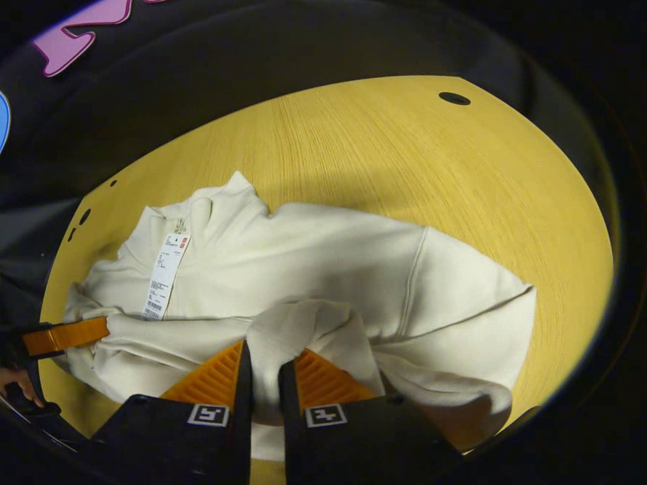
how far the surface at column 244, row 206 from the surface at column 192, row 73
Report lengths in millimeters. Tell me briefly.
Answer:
Straight line: 321 mm.
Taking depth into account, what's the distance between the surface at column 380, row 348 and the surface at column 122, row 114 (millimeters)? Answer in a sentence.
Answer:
It comes to 558 mm.
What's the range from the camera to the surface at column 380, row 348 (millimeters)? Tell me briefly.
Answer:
130 mm.
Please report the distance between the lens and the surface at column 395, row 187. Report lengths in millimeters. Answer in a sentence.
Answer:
The camera is 213 mm from the surface at column 395, row 187.
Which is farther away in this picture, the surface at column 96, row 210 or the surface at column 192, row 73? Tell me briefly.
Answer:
the surface at column 96, row 210
